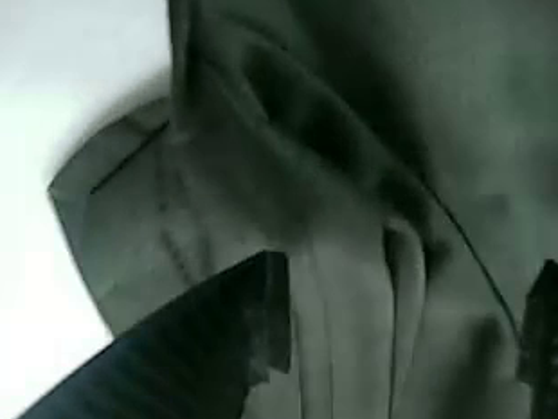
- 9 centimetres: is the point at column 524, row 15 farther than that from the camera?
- Yep.
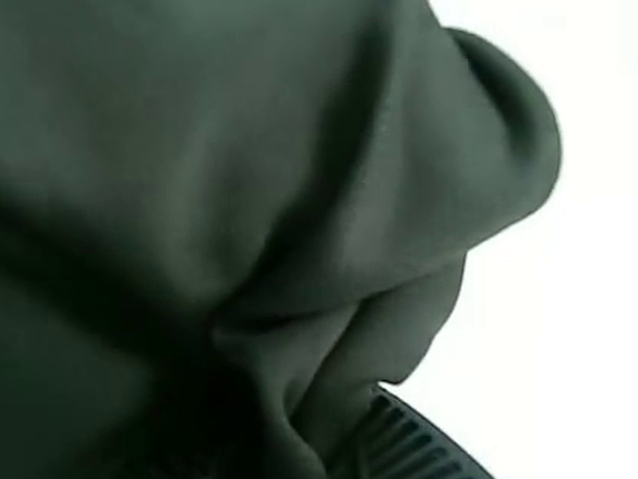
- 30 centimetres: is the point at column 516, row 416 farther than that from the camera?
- Nope.
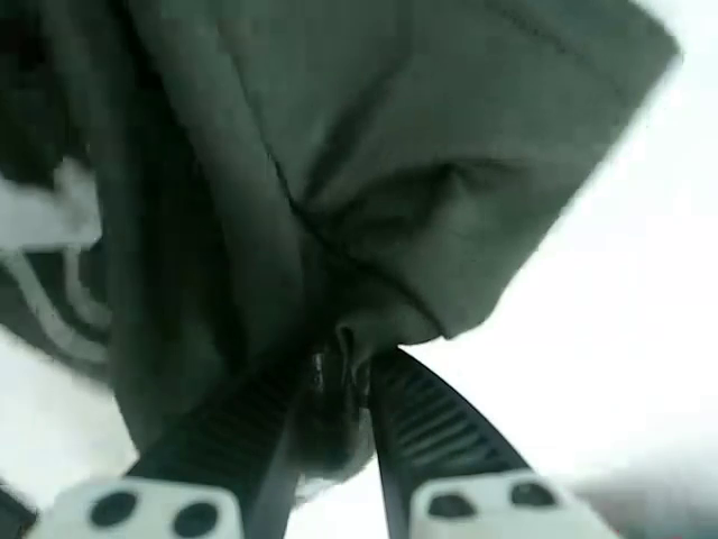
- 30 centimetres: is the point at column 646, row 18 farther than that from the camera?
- Nope.
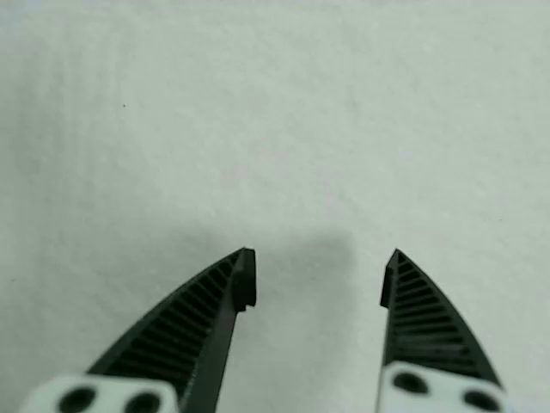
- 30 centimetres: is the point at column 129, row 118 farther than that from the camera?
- Nope.
